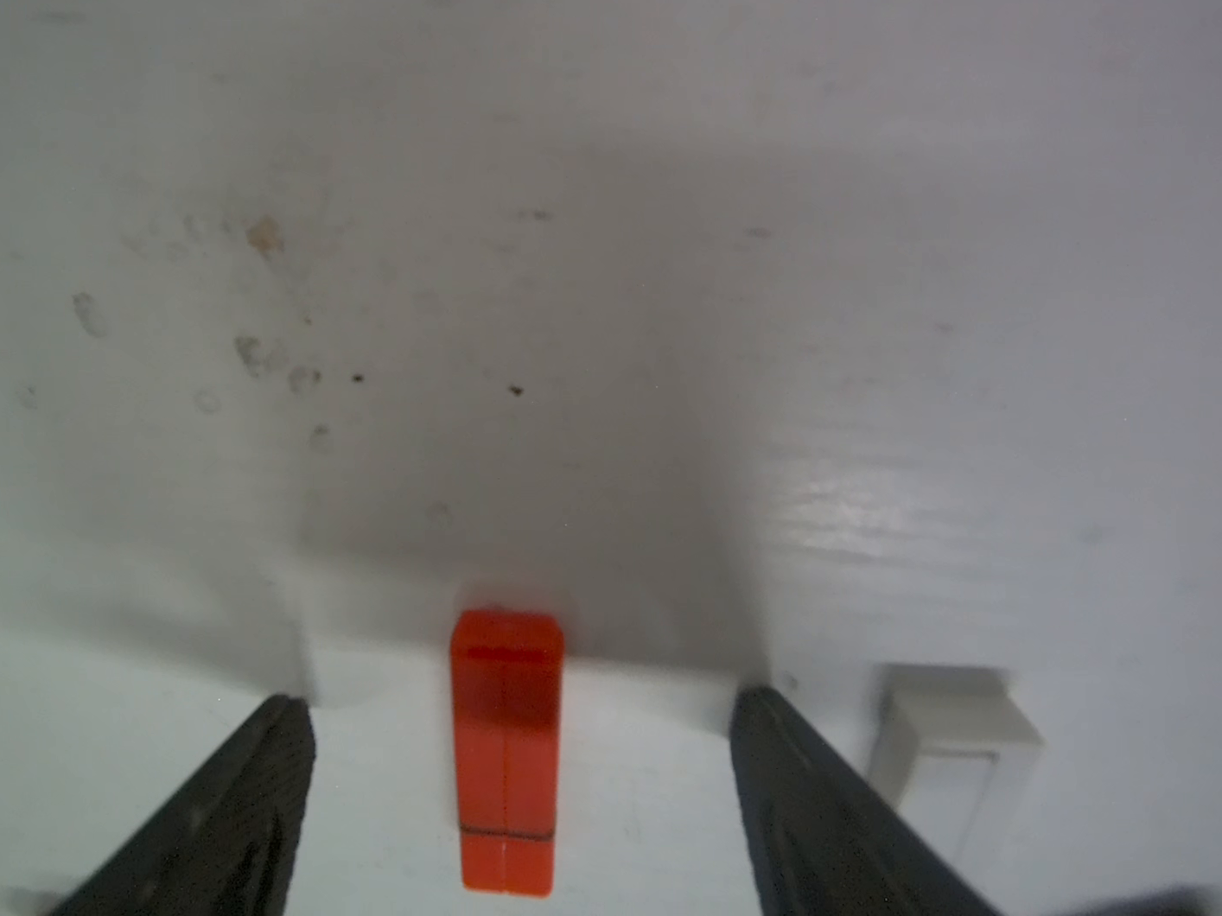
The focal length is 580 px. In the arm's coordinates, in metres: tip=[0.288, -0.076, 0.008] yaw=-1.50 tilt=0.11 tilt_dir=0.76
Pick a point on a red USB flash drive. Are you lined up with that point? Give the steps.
Red USB flash drive: pixel (505, 760)
Going straight down, the gripper lands at: (529, 719)
Error right in the image ~ -0.003 m
Error up in the image ~ -0.003 m
Image right, in the arm's axes = (cos(yaw), sin(yaw)) = (cos(-1.50), sin(-1.50)) = (0.071, -0.997)
Image up, in the arm's axes = (-sin(yaw), cos(yaw)) = (0.997, 0.071)
Move = error right * image right + error up * image up = -0.003 * (0.071, -0.997) + (-0.003) * (0.997, 0.071) = (-0.003, 0.003) m
New position = tip + move = (0.288, -0.076) + (-0.003, 0.003) = (0.285, -0.073) m
Distance to move = sqrt((-0.003)**2 + 0.003**2) = 0.004 m
Lined up (within 0.02 m)? 0.004 < 0.02, so yes
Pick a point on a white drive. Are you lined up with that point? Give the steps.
White drive: pixel (954, 732)
Going straight down, the gripper lands at: (529, 719)
Error right in the image ~ 0.062 m
Error up in the image ~ 0.008 m (measured in the arm's xy plane; from this camera angle, the point appears below the landing spot)
Image right, in the arm's axes = (cos(yaw), sin(yaw)) = (cos(-1.50), sin(-1.50)) = (0.071, -0.997)
Image up, in the arm's axes = (-sin(yaw), cos(yaw)) = (0.997, 0.071)
Move = error right * image right + error up * image up = 0.062 * (0.071, -0.997) + 0.008 * (0.997, 0.071) = (0.012, -0.061) m
New position = tip + move = (0.288, -0.076) + (0.012, -0.061) = (0.300, -0.137) m
Distance to move = sqrt(0.012**2 + (-0.061)**2) = 0.062 m
Lined up (within 0.02 m)? 0.062 >= 0.02, so no
